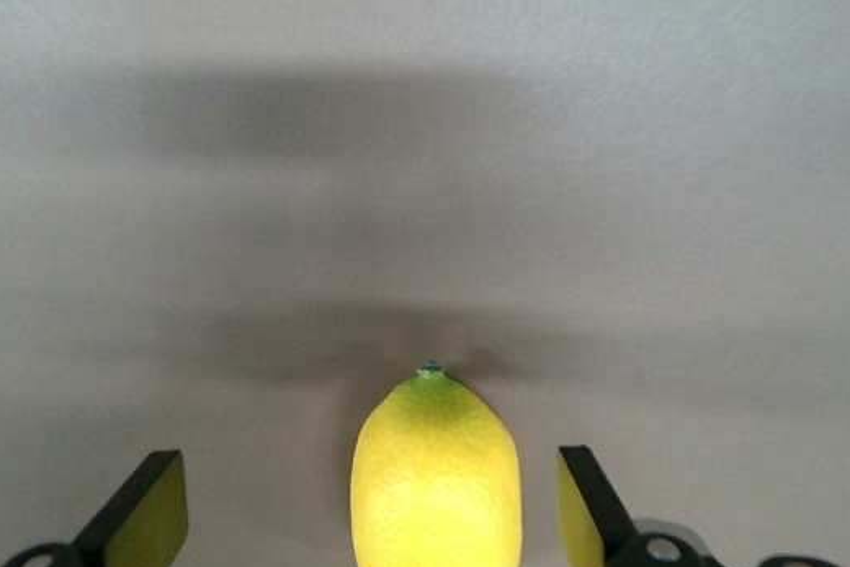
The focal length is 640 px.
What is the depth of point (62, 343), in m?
0.251
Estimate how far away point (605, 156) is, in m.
0.213
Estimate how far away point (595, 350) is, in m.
0.231
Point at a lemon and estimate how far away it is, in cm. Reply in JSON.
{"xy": [437, 504], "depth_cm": 19.5}
